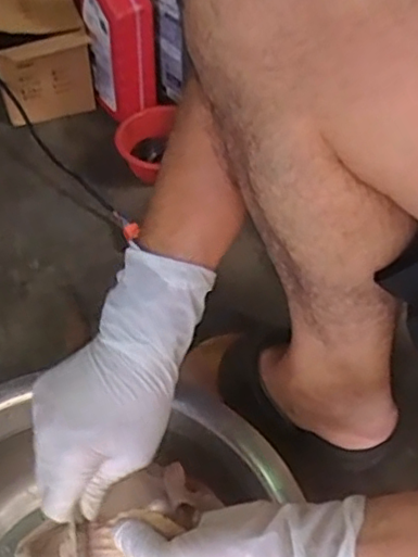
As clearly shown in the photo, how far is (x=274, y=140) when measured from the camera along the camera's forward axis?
289 millimetres

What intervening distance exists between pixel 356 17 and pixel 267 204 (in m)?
0.114

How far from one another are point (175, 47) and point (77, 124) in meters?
0.180

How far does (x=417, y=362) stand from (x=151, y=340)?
0.327 meters

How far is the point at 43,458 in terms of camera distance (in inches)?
15.80

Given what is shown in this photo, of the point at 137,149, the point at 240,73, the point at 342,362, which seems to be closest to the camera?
the point at 240,73

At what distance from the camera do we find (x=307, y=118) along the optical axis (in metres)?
0.271

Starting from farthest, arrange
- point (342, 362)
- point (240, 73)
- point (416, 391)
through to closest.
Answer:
1. point (416, 391)
2. point (342, 362)
3. point (240, 73)

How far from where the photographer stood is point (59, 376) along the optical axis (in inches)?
16.73

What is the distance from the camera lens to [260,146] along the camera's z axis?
0.298 meters

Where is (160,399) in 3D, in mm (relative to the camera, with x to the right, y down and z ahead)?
(-32, 76, 410)

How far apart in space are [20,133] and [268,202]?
0.690 meters

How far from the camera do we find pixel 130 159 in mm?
844

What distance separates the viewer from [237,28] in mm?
249

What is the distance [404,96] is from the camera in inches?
9.77

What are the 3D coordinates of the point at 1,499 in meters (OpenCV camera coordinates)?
(-0.172, 0.184, 0.520)

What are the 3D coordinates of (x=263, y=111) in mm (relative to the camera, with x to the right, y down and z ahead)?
(21, -68, 279)

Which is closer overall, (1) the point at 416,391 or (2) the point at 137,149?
(1) the point at 416,391

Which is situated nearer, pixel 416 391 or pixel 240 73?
pixel 240 73

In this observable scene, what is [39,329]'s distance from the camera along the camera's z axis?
695 mm

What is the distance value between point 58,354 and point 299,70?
0.492m

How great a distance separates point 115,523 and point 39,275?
1.277 feet
